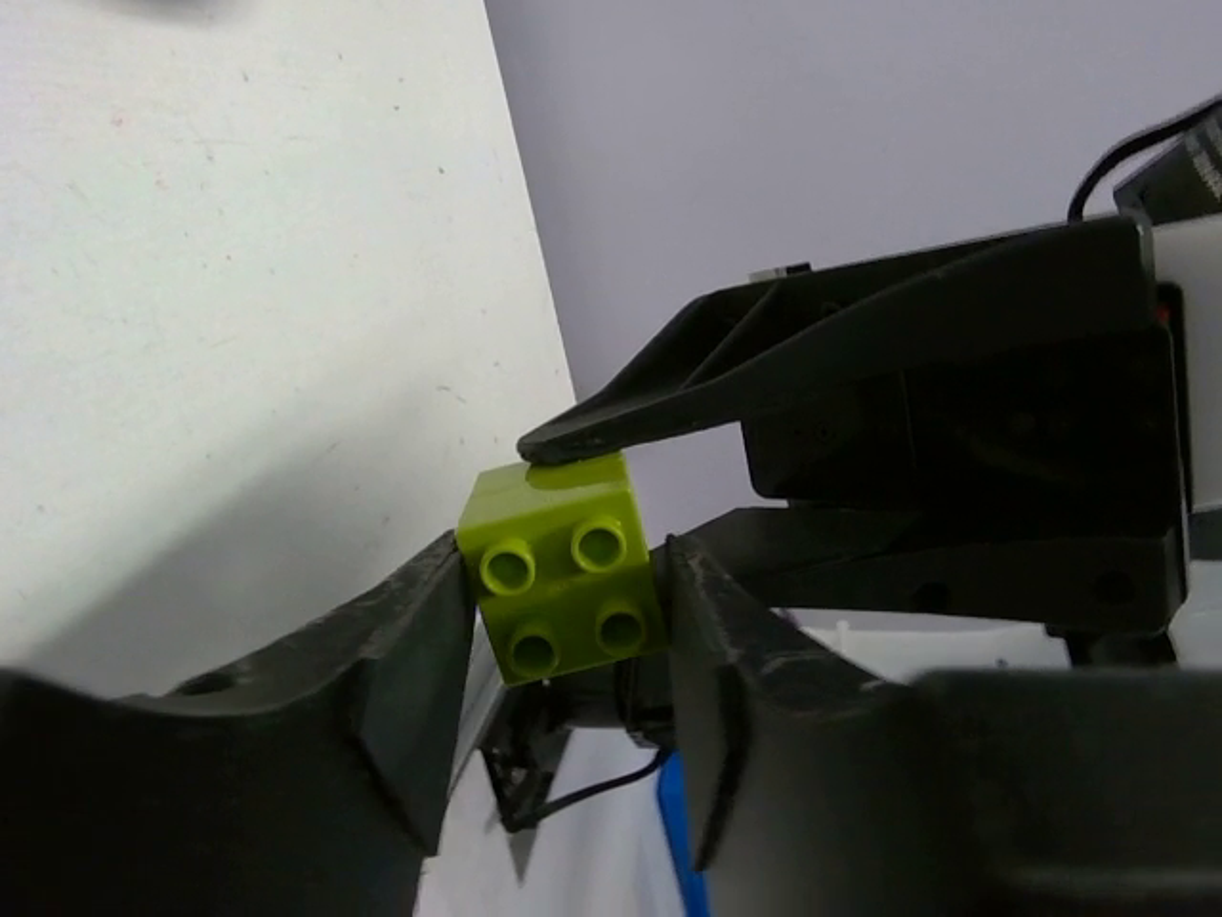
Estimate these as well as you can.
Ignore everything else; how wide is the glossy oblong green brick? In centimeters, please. around 3.1 cm
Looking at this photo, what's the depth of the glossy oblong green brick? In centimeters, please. around 13.1 cm
